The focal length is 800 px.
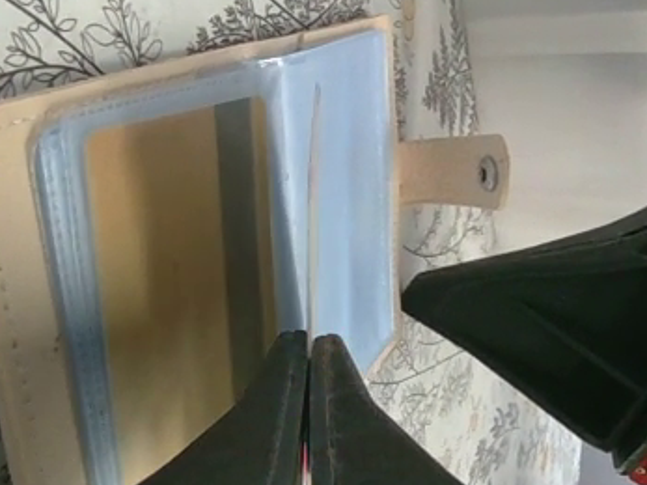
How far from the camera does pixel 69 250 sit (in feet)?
0.41

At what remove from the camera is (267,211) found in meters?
0.17

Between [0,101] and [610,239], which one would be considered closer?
[0,101]

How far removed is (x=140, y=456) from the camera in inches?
5.65

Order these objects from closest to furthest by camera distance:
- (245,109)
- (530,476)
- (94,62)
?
(94,62) → (245,109) → (530,476)

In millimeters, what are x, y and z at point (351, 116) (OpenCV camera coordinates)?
(7, -32, 206)

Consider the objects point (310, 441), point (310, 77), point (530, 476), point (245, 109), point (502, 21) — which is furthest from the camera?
point (530, 476)

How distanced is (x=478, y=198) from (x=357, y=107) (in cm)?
5.0

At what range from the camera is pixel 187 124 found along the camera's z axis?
0.15m

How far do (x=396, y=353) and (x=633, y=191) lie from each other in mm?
130

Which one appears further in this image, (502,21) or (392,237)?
(502,21)

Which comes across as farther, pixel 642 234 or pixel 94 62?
pixel 642 234

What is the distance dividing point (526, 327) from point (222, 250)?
130mm

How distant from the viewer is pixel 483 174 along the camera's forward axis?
9.20 inches

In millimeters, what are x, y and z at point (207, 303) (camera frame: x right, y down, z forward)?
(-23, 12, 157)

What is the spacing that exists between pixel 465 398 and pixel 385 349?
0.14 meters

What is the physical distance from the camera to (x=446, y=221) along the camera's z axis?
0.32 meters

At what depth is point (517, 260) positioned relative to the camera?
25.6 cm

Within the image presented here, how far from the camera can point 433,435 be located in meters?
0.32

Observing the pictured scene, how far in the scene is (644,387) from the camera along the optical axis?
24.3 centimetres

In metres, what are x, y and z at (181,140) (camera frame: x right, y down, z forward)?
(-0.026, -0.019, 0.147)

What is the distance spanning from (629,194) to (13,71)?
0.28m

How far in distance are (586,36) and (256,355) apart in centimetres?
19.0
